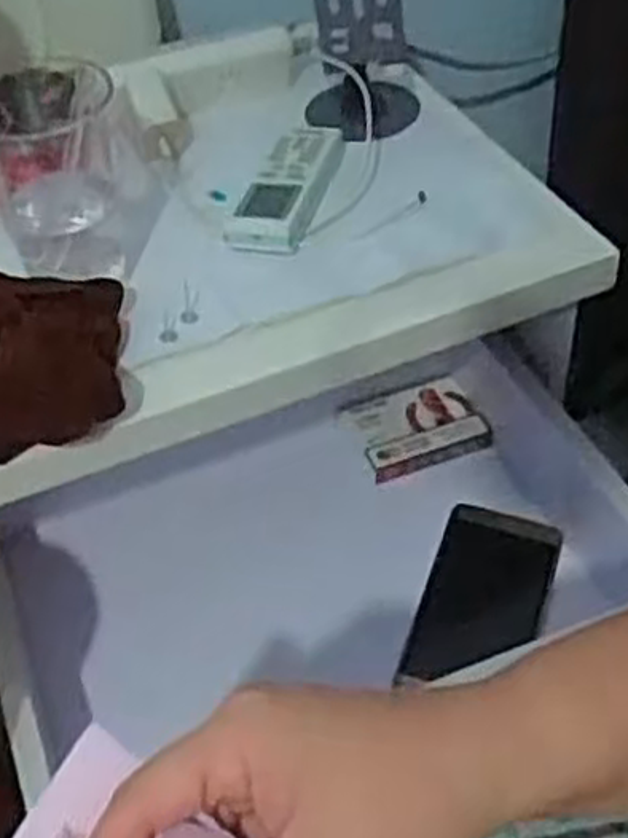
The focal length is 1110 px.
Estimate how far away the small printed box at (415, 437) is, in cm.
80.4
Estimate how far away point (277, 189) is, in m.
0.706
